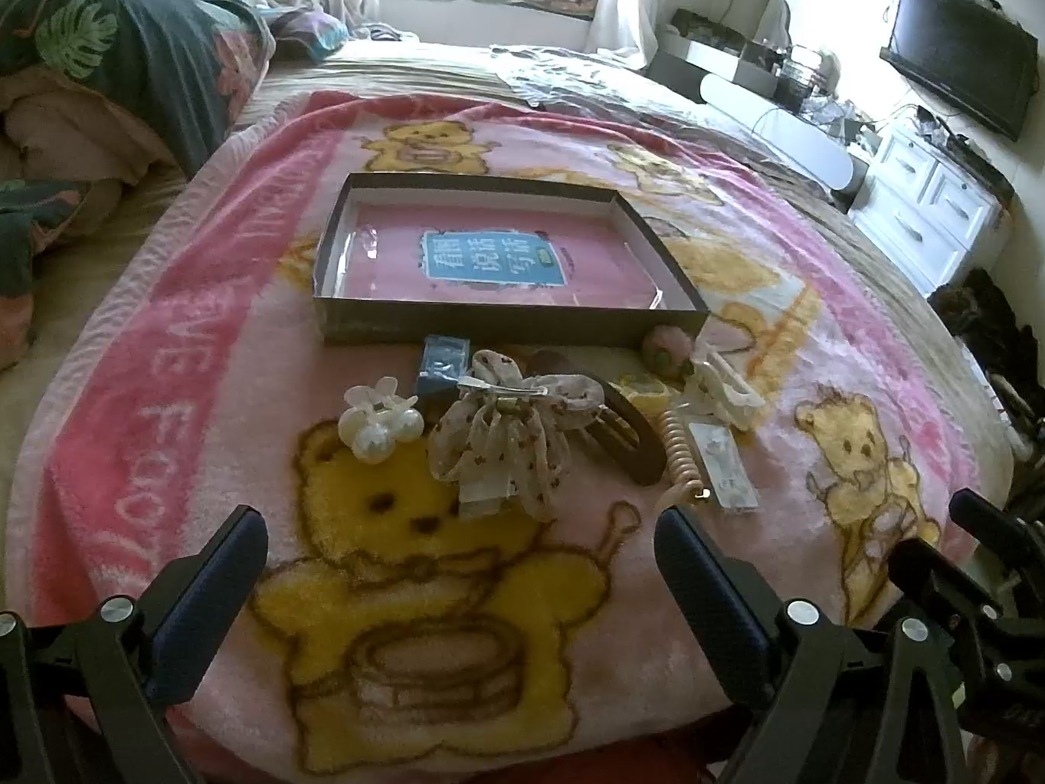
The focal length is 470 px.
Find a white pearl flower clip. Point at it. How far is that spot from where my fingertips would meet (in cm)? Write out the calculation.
Where the fingertips would meet: pixel (457, 506), depth ≈ 13.1 cm
White pearl flower clip: pixel (375, 421), depth ≈ 24.8 cm
Forward = object depth - fingertip depth = 24.8 - 13.1 = 11.7 cm
Right of the fingertips ≈ -4.4 cm
Down from the fingertips ≈ -1.5 cm
Straight-line distance = √(forward² + right² + down²) = √(11.7² + (-4.4)² + (-1.5)²) = 12.6 cm
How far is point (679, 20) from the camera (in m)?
2.10
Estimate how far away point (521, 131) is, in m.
0.70
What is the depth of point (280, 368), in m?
0.30
